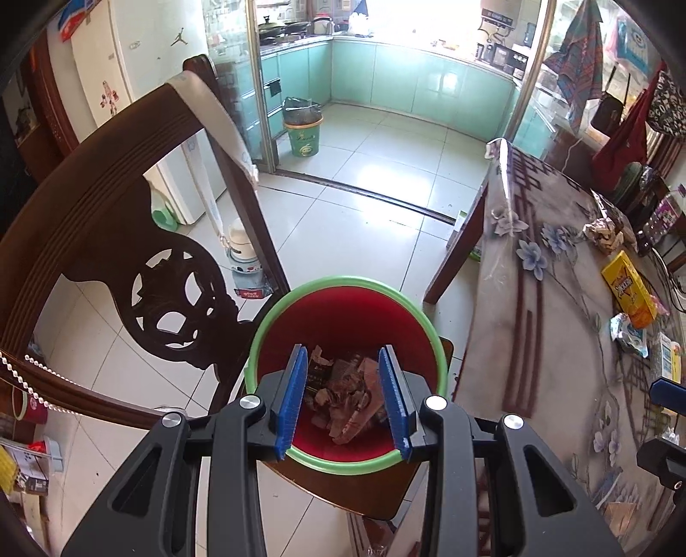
**Question:** depth of pixel (508, 231)
(A) 32 cm
(B) 17 cm
**Answer:** (A) 32 cm

**Question:** depth of the red bin at (343, 317)
(A) 59 cm
(B) 20 cm
(C) 28 cm
(D) 41 cm
**Answer:** (D) 41 cm

**Question:** depth of pixel (316, 268)
(A) 65 cm
(B) 117 cm
**Answer:** (B) 117 cm

**Question:** depth of pixel (490, 248)
(A) 104 cm
(B) 71 cm
(C) 48 cm
(D) 33 cm
**Answer:** (D) 33 cm

**Question:** depth of pixel (179, 266)
(A) 29 cm
(B) 142 cm
(C) 65 cm
**Answer:** (A) 29 cm

**Question:** depth of pixel (320, 422)
(A) 158 cm
(B) 42 cm
(C) 81 cm
(D) 308 cm
**Answer:** (B) 42 cm

